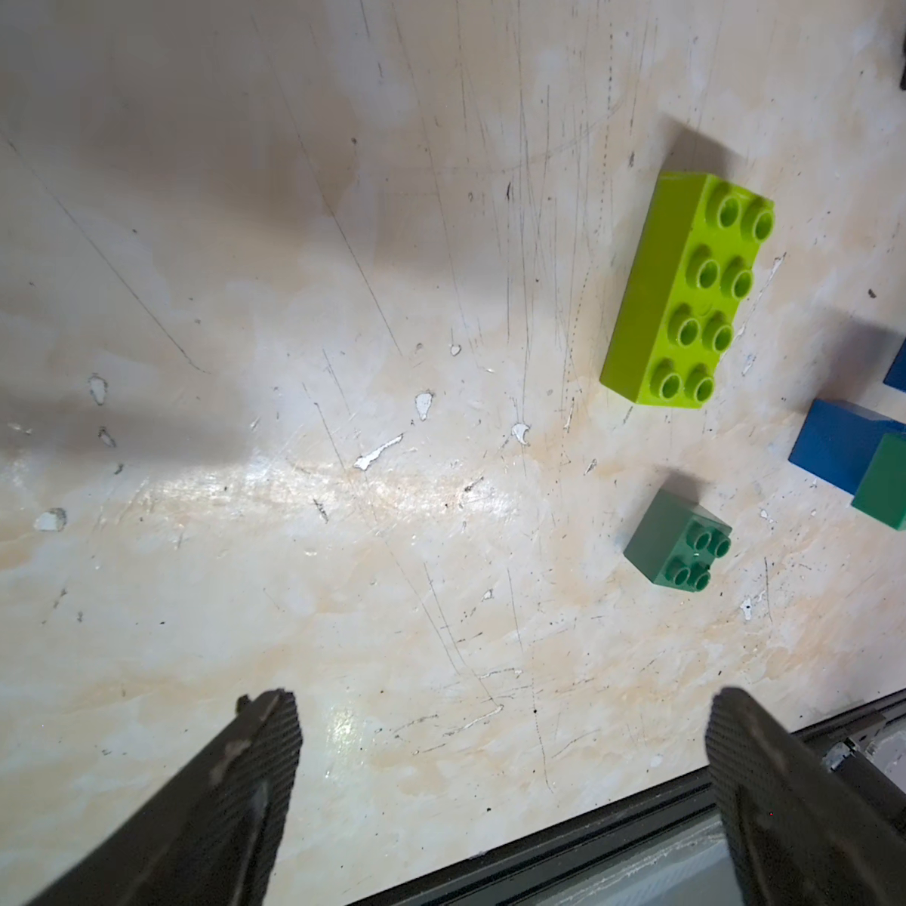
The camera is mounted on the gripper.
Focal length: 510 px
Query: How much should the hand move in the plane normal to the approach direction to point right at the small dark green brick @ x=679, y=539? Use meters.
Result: In the tool frame, pointing the fingers straight at the small dark green brick @ x=679, y=539 calls for a shift of 0.073 meters right and 0.037 meters down.
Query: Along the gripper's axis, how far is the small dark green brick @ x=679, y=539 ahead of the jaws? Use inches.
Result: Roughly 3.9 inches.
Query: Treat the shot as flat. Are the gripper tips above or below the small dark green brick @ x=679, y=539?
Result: The gripper tips appear below the small dark green brick @ x=679, y=539 in the shot.
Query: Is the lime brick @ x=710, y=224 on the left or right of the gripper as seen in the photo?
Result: That's right.
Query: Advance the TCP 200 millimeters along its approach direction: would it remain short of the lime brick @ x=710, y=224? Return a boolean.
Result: false
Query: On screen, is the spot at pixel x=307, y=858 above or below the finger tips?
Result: In the image, the spot at pixel x=307, y=858 is below the finger tips.
